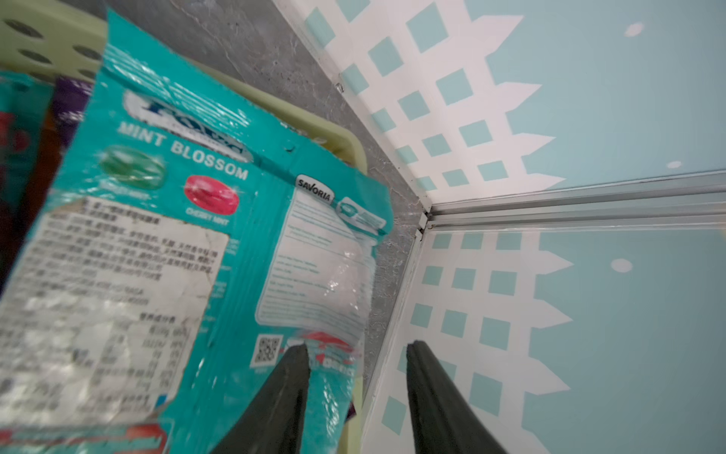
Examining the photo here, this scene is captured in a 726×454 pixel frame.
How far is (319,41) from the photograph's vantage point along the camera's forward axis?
11.31 inches

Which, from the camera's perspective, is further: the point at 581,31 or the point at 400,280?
the point at 400,280

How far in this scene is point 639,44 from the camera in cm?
19.3

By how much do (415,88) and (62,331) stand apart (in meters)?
0.314

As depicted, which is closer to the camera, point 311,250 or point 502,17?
point 311,250

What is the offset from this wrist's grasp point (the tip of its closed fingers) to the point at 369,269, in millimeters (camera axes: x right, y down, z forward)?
(6, -26, 40)

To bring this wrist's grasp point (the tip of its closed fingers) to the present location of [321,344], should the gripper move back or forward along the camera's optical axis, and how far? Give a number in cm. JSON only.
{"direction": "forward", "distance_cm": 2.5}

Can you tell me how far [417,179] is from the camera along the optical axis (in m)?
0.405

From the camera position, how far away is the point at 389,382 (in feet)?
1.153

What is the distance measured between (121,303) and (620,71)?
349 mm

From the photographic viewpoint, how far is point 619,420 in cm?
20.7

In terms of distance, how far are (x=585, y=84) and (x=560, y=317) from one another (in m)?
0.214

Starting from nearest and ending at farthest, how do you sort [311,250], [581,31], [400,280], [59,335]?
[59,335]
[311,250]
[581,31]
[400,280]

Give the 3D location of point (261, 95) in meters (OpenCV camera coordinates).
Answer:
(-0.047, -0.057, 0.125)

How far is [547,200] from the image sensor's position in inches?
12.63

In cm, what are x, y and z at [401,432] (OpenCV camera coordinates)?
(5.4, 23.9, 30.6)

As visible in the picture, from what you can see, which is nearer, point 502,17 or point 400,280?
point 502,17

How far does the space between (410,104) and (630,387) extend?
32.5 centimetres

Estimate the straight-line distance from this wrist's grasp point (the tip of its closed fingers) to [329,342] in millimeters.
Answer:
30

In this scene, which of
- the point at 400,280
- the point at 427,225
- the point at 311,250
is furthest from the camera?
the point at 427,225

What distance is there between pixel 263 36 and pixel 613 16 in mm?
273

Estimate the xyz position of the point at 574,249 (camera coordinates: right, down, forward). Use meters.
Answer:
(0.254, 0.033, 0.297)

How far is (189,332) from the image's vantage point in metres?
0.089

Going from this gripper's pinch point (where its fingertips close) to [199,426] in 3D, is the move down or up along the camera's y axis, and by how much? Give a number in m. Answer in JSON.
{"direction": "down", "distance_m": 0.019}

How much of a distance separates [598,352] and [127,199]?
35.9 centimetres

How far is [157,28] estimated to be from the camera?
0.552 ft

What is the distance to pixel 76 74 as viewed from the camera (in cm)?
10.4
